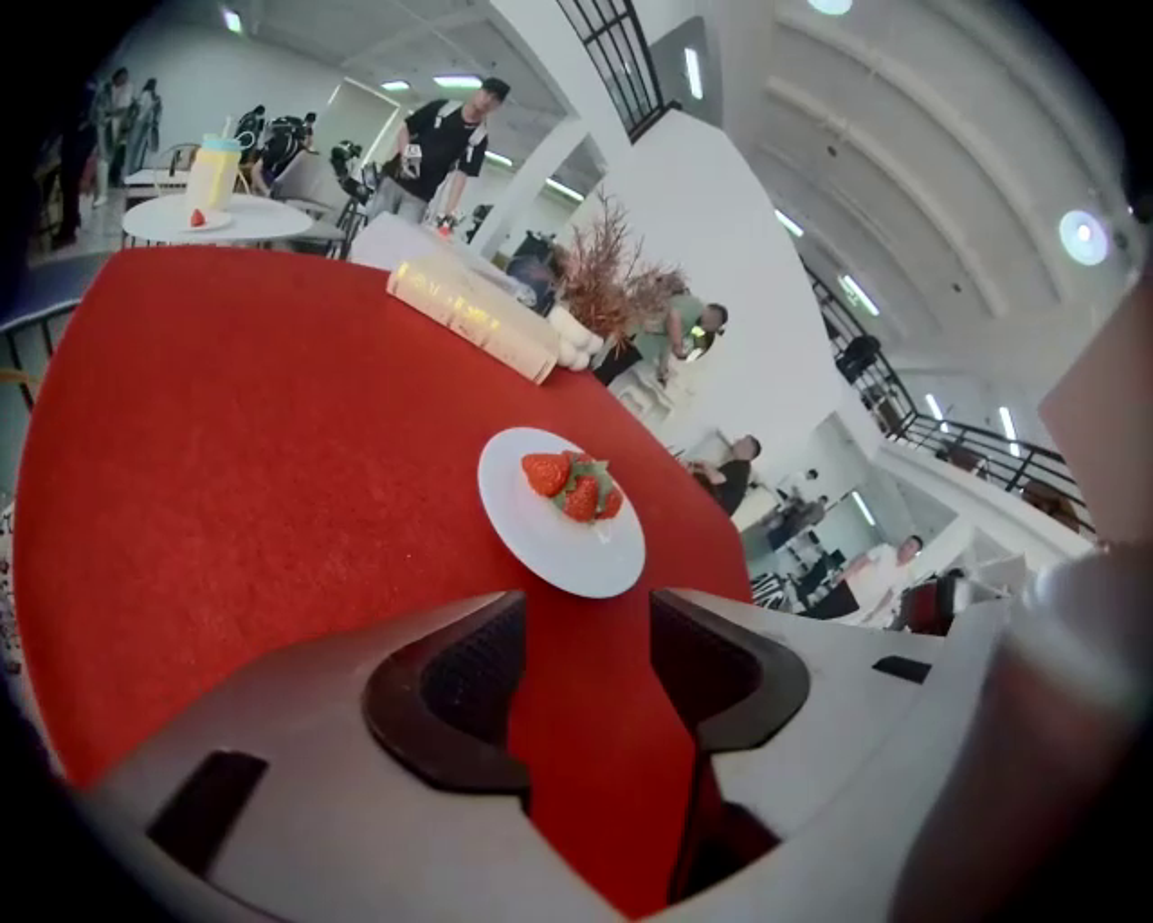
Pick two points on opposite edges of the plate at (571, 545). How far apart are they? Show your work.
Real span ≈ 14.3 cm
Edge pixels: (491, 442), (629, 586)
Span in pixels = √((629 - 491)² + (586 - 442)²) = 199 px
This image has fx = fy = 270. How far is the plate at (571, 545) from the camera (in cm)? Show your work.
Distance = focal length · real span / span in pixels = 270 · 14.3 / 199 = 19.4 cm
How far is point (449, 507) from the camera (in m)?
0.14
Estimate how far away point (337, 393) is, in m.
0.13
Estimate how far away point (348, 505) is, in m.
0.10
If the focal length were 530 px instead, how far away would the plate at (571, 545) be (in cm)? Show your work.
Distance = focal length · real span / span in pixels = 530 · 14.3 / 199 = 38.1 cm
